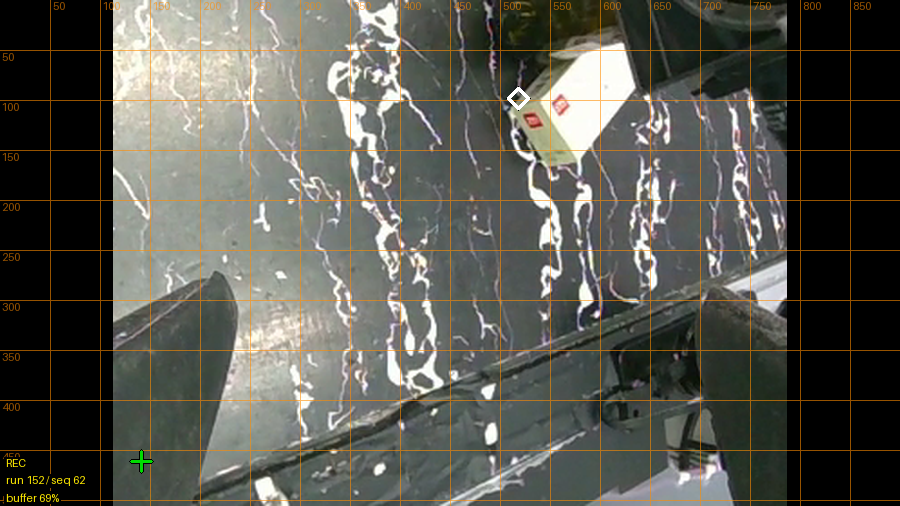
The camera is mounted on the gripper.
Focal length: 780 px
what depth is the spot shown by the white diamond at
The camera is 559 mm from the spot shown by the white diamond.
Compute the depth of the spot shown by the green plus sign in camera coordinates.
About 111 mm from the camera.
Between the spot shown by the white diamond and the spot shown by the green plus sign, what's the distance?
Around 479 mm.
